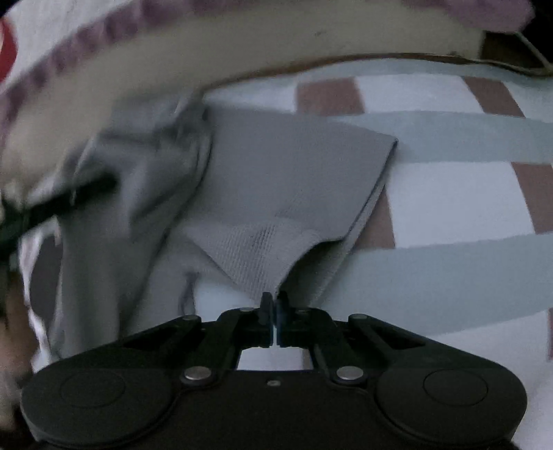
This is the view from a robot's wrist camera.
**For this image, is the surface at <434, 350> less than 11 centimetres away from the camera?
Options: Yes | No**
Yes

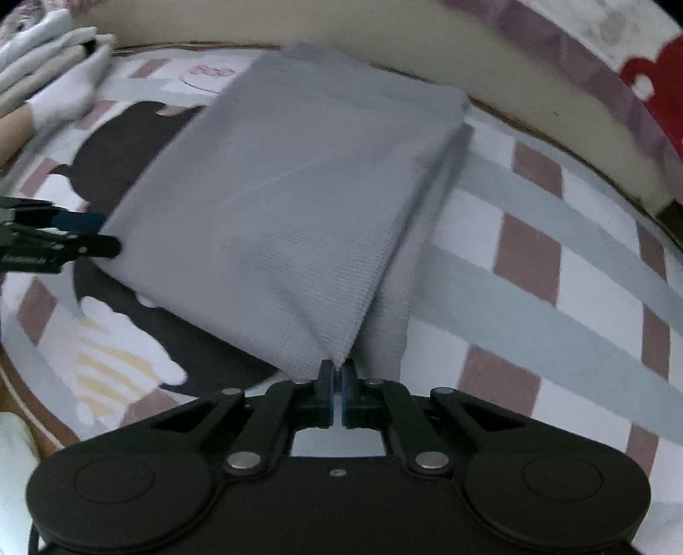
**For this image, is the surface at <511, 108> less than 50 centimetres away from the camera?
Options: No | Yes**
Yes

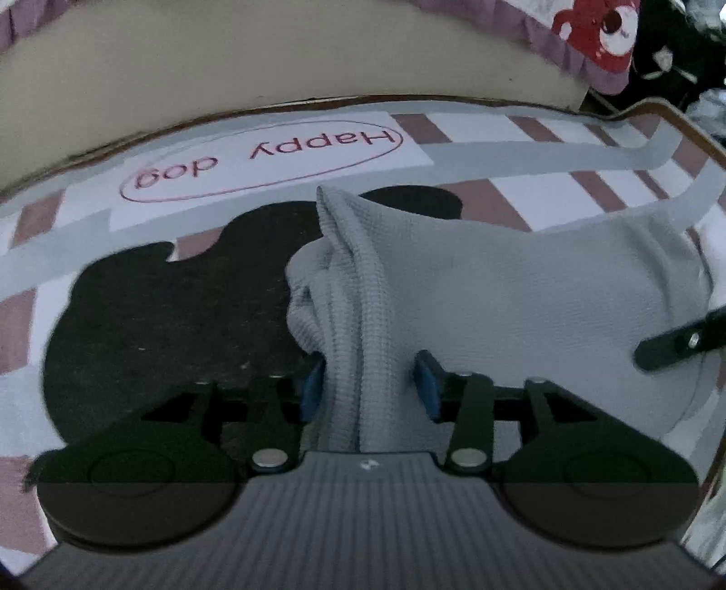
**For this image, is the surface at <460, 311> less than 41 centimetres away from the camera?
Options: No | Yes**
Yes

